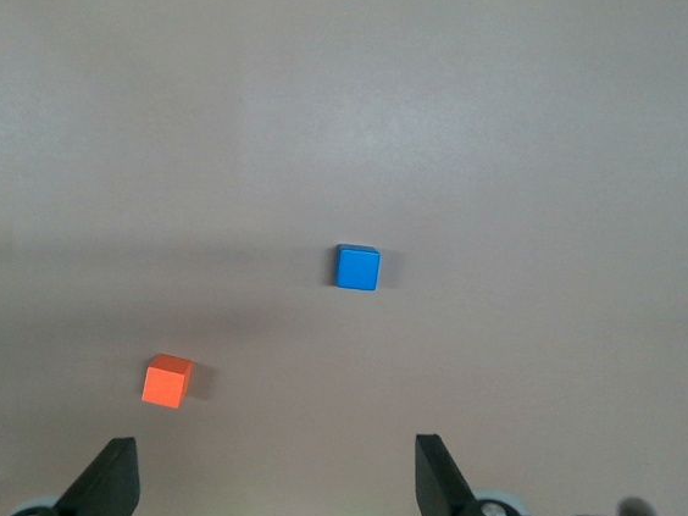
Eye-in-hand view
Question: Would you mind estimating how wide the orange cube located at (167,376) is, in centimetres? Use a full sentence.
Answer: A grasp on the orange cube located at (167,376) requires a jaw opening of about 5.4 centimetres.

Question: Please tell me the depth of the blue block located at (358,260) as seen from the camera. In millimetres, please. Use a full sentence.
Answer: The estimated depth of the blue block located at (358,260) from the camera is 589 millimetres.

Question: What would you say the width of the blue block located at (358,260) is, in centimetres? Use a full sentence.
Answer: A gripper closing on the blue block located at (358,260) needs an opening of about 5.3 centimetres.

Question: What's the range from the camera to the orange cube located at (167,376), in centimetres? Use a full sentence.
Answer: In this image, the depth of the orange cube located at (167,376) is roughly 62.1 centimetres.

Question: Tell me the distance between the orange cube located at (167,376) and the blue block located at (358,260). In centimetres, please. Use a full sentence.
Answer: A string stretched from the orange cube located at (167,376) to the blue block located at (358,260) would measure 29.2 centimetres.

